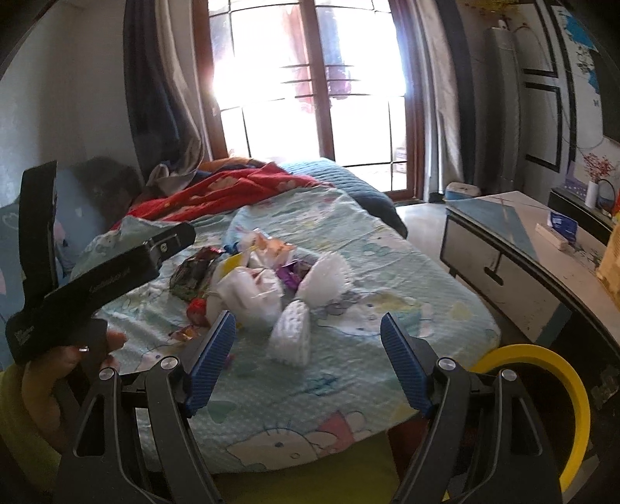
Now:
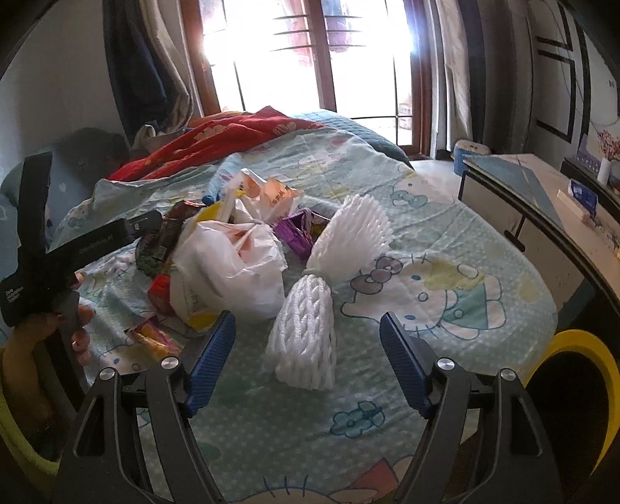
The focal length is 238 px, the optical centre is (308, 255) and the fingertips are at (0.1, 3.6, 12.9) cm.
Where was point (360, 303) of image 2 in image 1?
[329, 320]
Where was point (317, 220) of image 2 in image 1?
[304, 267]
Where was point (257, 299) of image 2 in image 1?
[266, 311]
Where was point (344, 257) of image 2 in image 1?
[319, 291]
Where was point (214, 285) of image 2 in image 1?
[242, 302]
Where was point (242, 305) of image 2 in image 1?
[257, 314]
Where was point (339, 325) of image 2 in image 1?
[313, 331]
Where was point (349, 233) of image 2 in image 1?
[322, 277]
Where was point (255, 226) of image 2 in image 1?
[264, 270]
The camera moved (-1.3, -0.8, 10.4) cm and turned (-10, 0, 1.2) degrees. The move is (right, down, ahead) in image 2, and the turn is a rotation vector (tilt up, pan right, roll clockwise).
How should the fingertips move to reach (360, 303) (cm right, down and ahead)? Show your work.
Match in image 1: (329, 320)
Lens distortion: small
Without the rotation = (329, 320) rotated by (10, 0, -1.2) degrees = (329, 277)
Parallax in x = 329 - 360 = -31 px
Pixels from centre = 329 - 308 = 21 px
Depth = (focal length * move right - pixels from centre * move ahead) / parallax = (238 * (-1.3) - 21 * 10.4) / (-31) = (-309.4 - 218.4) / (-31) = -527.8 / (-31) = 17.0 cm
Right of the camera ≈ 3.9 cm
Down from the camera ≈ 3.6 cm
Offset = (right, down, depth) - fingertips = (3.9, 3.6, 17.0) - (0.1, 3.6, 12.9) = (3.8, 0.0, 4.1) cm
Between the fingers? no
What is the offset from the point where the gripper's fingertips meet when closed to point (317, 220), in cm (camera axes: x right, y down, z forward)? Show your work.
Match in image 1: (304, 267)
Lens distortion: small
Without the rotation = (304, 267) rotated by (10, 0, -1.2) degrees = (304, 225)
Parallax in x = 304 - 317 = -13 px
Pixels from centre = 304 - 308 = -4 px
Depth = (focal length * move right - pixels from centre * move ahead) / parallax = (238 * (-1.3) - (-4) * 10.4) / (-13) = (-309.4 - (-41.6)) / (-13) = -267.8 / (-13) = 20.6 cm
Right of the camera = (x - centre x) * depth / focal length = (317 - 308) * 20.6 / 238 = 0.8 cm
Down from the camera = (y - centre y) * depth / focal length = (220 - 255) * 20.6 / 238 = -3.0 cm
Offset = (right, down, depth) - fingertips = (0.8, -3.0, 20.6) - (0.1, 3.6, 12.9) = (0.7, -6.6, 7.7) cm
Between the fingers? no
